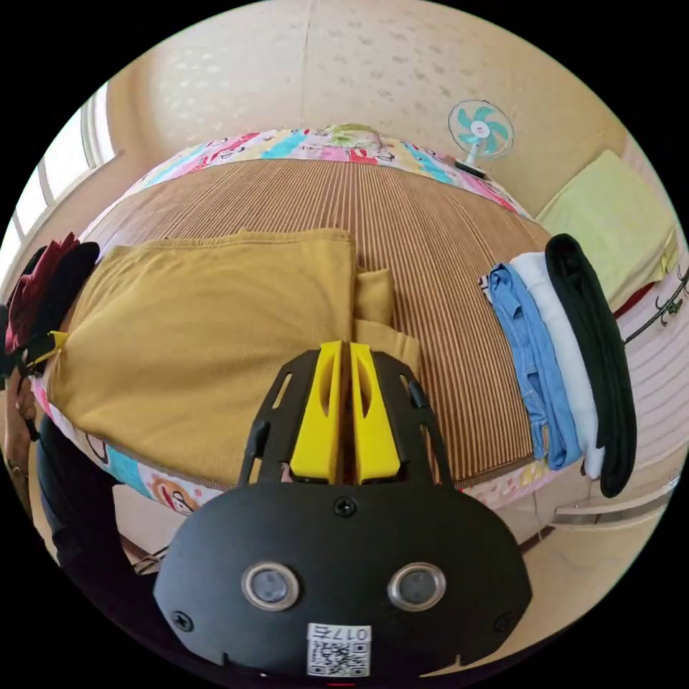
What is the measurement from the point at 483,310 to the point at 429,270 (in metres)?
0.138

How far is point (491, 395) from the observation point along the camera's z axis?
0.885 feet

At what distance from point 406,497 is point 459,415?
0.253 meters

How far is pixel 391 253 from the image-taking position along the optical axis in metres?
0.374

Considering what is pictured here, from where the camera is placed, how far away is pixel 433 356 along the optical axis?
0.284 m

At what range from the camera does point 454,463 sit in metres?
0.217

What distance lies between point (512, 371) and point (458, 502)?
1.248 feet

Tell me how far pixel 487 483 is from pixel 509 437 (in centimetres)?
8.5

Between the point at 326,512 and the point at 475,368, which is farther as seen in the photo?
the point at 475,368

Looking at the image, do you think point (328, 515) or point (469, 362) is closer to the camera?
point (328, 515)

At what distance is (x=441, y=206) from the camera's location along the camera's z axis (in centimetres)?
52.3

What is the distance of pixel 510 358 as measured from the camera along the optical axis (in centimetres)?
31.0

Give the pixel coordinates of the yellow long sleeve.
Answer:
[208, 330]

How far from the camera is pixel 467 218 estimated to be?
0.517 metres

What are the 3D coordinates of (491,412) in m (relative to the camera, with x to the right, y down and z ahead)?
(0.230, 0.095, 0.257)

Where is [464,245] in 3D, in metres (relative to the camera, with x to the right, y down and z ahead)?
(0.323, -0.284, 0.438)

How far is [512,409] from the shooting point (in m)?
0.264
